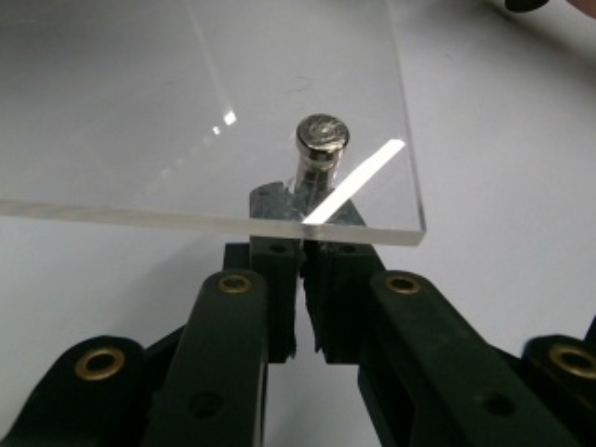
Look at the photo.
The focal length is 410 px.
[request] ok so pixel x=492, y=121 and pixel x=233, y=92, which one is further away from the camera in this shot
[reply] pixel x=492, y=121
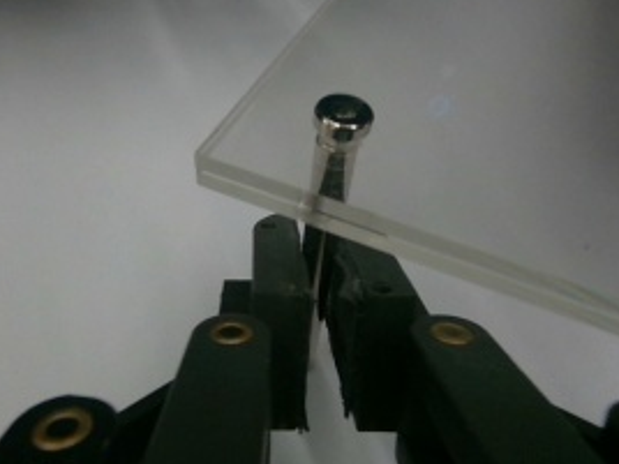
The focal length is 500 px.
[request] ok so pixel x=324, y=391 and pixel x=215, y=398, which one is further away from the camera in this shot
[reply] pixel x=324, y=391
